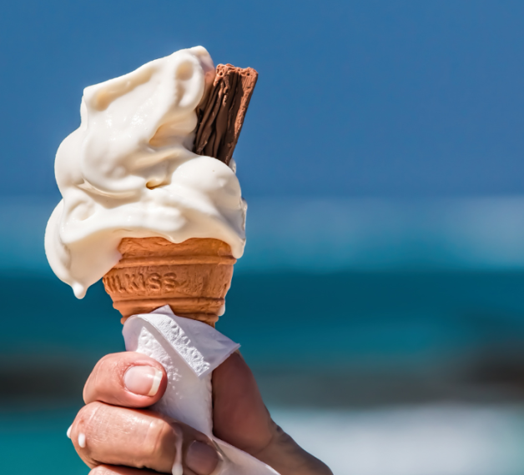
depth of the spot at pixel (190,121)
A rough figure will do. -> 29 cm.
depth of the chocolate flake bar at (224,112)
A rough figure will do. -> 29 cm.
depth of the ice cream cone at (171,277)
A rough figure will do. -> 28 cm.
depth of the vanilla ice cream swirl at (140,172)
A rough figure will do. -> 28 cm.
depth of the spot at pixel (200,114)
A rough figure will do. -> 29 cm.
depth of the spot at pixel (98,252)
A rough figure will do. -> 28 cm.
